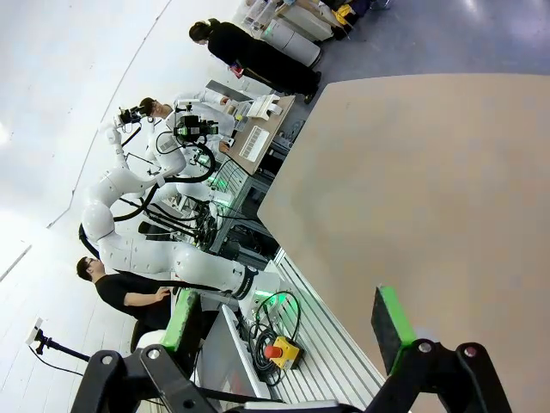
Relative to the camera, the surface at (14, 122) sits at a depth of 8.7 feet.
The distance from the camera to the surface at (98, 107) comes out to 10.0 feet.
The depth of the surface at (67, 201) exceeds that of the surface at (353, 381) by 8.3 feet.
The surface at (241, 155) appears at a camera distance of 7.3 feet.
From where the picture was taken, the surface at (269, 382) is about 3.1 feet away.
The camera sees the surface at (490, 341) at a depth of 1.1 feet.
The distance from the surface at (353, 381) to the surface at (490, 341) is 1.4 feet.
